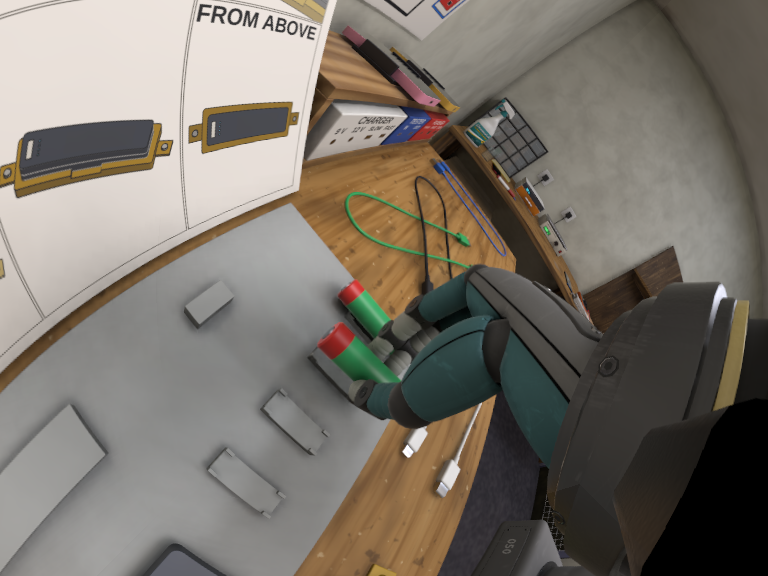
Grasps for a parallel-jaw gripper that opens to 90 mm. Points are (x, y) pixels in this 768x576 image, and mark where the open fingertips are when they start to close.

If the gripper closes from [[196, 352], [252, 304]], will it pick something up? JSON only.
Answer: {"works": false, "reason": "misses"}

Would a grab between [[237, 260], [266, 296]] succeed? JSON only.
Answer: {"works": false, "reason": "misses"}

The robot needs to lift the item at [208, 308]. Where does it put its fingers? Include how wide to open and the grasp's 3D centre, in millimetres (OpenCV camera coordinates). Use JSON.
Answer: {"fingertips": [[189, 282], [228, 331]], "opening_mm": 36, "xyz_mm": [-99, 10, 142]}

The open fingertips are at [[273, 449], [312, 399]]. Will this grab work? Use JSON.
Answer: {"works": true}

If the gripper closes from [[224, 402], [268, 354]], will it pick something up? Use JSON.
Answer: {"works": false, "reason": "misses"}

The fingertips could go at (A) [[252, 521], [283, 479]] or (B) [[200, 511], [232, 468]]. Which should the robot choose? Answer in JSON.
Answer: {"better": "A", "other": "finger_hits_object"}

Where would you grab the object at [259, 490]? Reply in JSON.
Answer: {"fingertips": [[222, 509], [266, 456]]}

